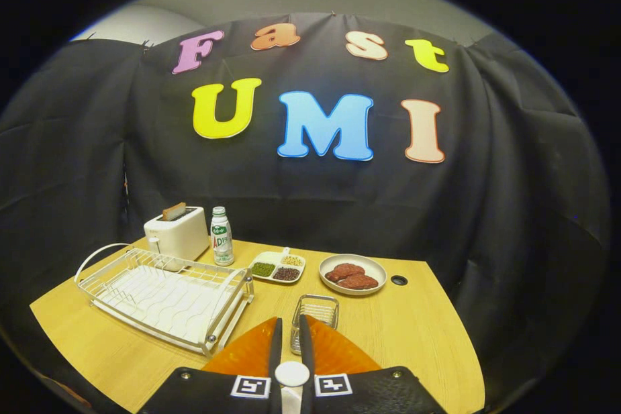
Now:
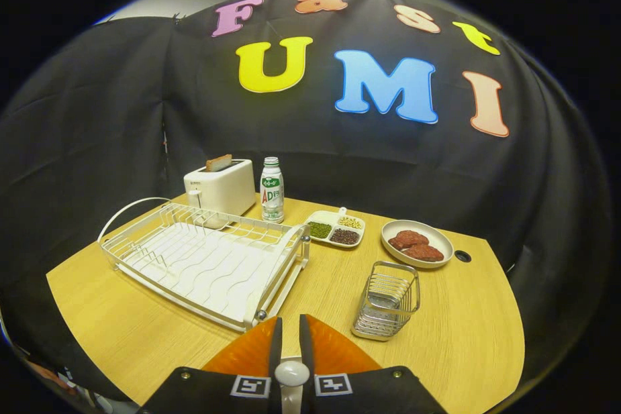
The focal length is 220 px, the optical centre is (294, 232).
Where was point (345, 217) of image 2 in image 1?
[288, 256]
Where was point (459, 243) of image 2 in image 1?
[396, 269]
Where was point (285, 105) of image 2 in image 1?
[234, 151]
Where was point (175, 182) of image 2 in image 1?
[136, 224]
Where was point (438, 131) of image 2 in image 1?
[373, 166]
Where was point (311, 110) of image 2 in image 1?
[257, 156]
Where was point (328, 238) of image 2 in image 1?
[271, 276]
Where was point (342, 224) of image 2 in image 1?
[284, 263]
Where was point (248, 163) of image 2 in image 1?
[200, 211]
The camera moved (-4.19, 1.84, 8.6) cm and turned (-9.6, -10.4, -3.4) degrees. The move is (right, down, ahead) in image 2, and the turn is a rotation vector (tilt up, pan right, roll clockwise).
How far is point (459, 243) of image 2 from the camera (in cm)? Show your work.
Same point in image 1: (396, 269)
Lens distortion: too large to triangulate
Depth ~ 53.9 cm
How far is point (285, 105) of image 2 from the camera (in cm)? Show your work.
Same point in image 1: (234, 151)
Lens distortion: too large to triangulate
Depth ~ 65.5 cm
